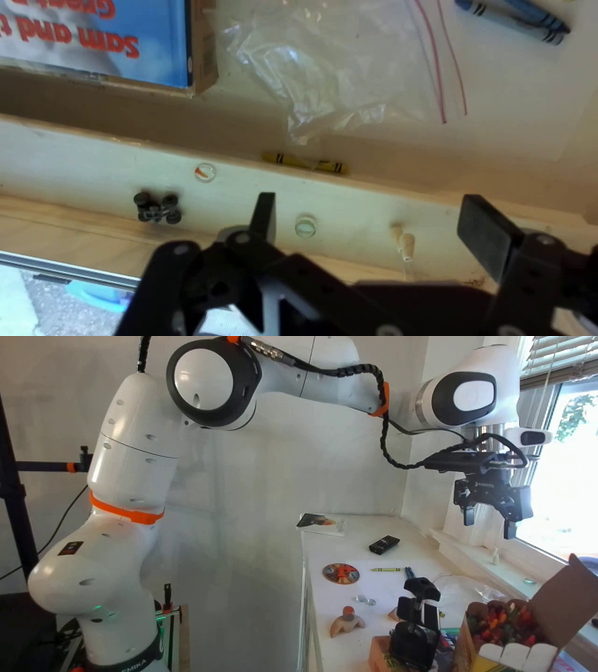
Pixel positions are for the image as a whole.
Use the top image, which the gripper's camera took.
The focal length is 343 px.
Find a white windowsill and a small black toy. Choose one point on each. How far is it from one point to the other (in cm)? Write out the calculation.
White windowsill: pixel (85, 164), depth ≈ 29.7 cm
Small black toy: pixel (158, 208), depth ≈ 29.8 cm
Difference across the image ≈ 7.4 cm
Depth difference = 29.8 − 29.7 = 0.1 cm
Total distance = √(difference across the image² + depth difference²) = √(7.4² + 0.1²) = 7.4 cm
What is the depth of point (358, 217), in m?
0.30
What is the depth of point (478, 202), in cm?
14.5
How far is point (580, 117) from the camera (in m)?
0.31
